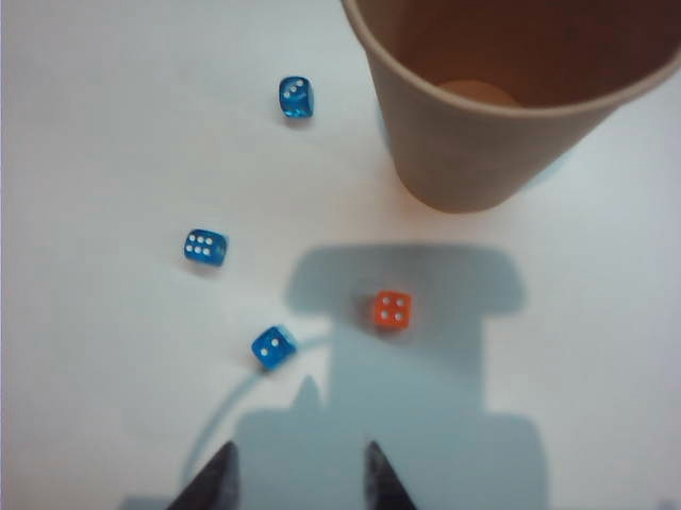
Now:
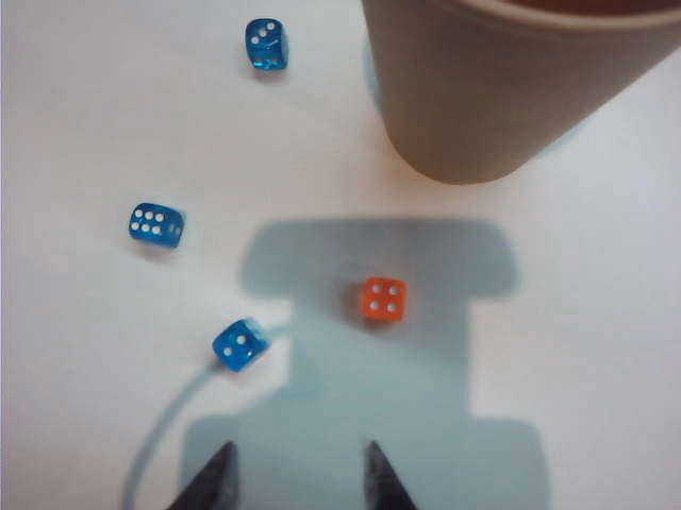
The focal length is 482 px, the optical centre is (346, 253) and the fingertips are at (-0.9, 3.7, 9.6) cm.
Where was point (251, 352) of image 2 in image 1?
[283, 352]
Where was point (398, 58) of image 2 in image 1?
[399, 123]
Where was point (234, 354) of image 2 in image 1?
[269, 354]
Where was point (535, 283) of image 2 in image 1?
[540, 298]
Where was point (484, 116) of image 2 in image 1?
[469, 165]
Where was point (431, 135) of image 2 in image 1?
[431, 177]
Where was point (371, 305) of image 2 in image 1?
[382, 315]
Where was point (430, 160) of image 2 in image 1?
[434, 196]
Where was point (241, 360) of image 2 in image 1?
[274, 359]
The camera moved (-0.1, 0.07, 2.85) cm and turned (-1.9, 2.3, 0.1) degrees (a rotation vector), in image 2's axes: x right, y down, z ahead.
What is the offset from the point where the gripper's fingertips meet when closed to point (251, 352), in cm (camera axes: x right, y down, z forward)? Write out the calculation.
In image 1: (283, 352)
Lens distortion: small
Corrected for the turn = (283, 352) rotated by (1.9, -2.3, -0.1) degrees = (264, 336)
Parallax in y = 336 − 352 = -16 px
Pixels from centre = 336 − 253 = 83 px
Depth = (focal length × move down − pixels from centre × move ahead) / parallax = (482 × 0.07 − 83 × 2.85) / (-16) = (33.74 − 236.55) / (-16) = -202.81 / (-16) = 12.7 cm
Right of the camera = (x − centre x) × depth / focal length = (251 − 346) × 12.7 / 482 = -2.5 cm
Down from the camera = (y − centre y) × depth / focal length = (352 − 253) × 12.7 / 482 = 2.6 cm
Offset = (right, down, depth) − fingertips = (-2.5, 2.6, 12.7) − (-0.9, 3.7, 9.6) = (-1.6, -1.1, 3.1) cm
Is that point where the fingertips would close? no
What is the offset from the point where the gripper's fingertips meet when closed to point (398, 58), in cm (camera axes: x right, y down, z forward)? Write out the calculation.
In image 1: (399, 123)
Lens distortion: small
Corrected for the turn = (399, 123) rotated by (1.9, -2.3, -0.1) degrees = (380, 106)
Parallax in y = 106 − 58 = 48 px
Pixels from centre = 106 − 253 = -147 px
Depth = (focal length × move down − pixels from centre × move ahead) / parallax = (482 × 0.07 − (-147) × 2.85) / 48 = (33.74 − (-418.95)) / 48 = 452.69 / 48 = 9.4 cm
Right of the camera = (x − centre x) × depth / focal length = (398 − 346) × 9.4 / 482 = 1.0 cm
Down from the camera = (y − centre y) × depth / focal length = (58 − 253) × 9.4 / 482 = -3.8 cm
Offset = (right, down, depth) − fingertips = (1.0, -3.8, 9.4) − (-0.9, 3.7, 9.6) = (1.9, -7.5, -0.2) cm
Is that point where the fingertips would close? no
